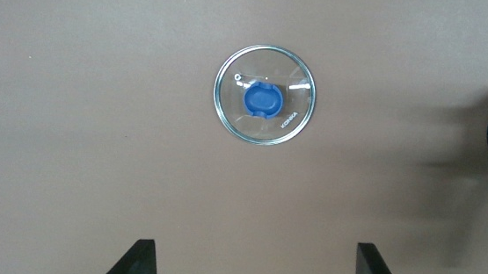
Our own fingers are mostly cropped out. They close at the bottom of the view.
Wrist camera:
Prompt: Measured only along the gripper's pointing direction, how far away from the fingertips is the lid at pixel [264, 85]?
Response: 14.6 in

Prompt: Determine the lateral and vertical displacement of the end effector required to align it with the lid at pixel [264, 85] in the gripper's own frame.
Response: 0.5 in to the left, 4.1 in up

